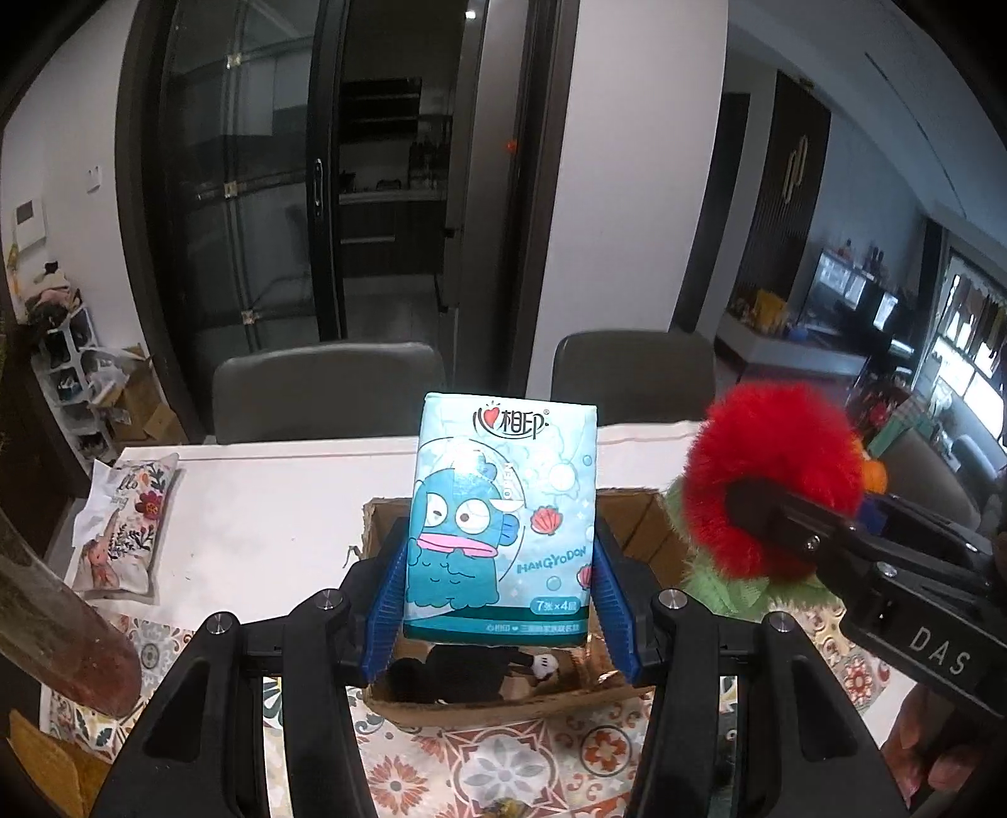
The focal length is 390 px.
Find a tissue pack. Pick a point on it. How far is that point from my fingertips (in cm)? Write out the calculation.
Where the fingertips would meet: at (498, 528), depth ≈ 13.1 cm
Tissue pack: at (501, 518), depth ≈ 10.0 cm
Ahead = object depth − fingertip depth = 10.0 − 13.1 = -3.1 cm
Right of the fingertips ≈ 0.1 cm
Down from the fingertips ≈ -1.1 cm
Distance = √(ahead² + right² + down²) = √((-3.1)² + 0.1² + (-1.1)²) = 3.3 cm
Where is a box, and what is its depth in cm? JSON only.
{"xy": [634, 515], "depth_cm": 31.5}
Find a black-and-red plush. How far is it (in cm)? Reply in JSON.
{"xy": [781, 433], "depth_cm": 10.3}
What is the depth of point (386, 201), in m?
2.561
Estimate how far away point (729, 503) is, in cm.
11.3
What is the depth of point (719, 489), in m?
0.114
